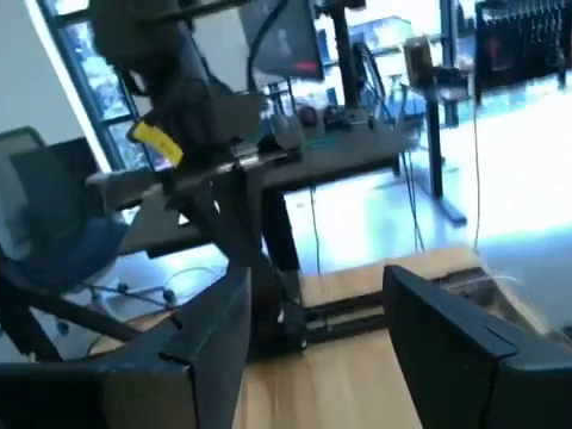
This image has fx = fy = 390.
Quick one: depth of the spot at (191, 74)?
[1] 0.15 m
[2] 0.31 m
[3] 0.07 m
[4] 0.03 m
2
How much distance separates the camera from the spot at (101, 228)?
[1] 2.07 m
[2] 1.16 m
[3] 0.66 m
1
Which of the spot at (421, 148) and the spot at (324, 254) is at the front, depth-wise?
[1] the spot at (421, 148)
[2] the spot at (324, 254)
2
